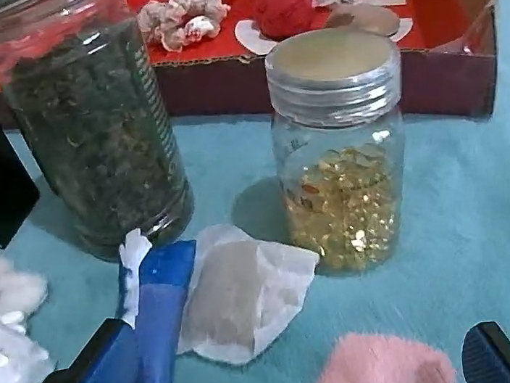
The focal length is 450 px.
### After rotating the picture a whole turn, is the white paper pouch at column 247, row 289 on the left or right of the blue tube at column 166, row 269?
right

### When swapping the white paper pouch at column 247, row 289 and the blue tube at column 166, row 269, which object travels toward the left of the frame: the blue tube at column 166, row 269 or the white paper pouch at column 247, row 289?
the white paper pouch

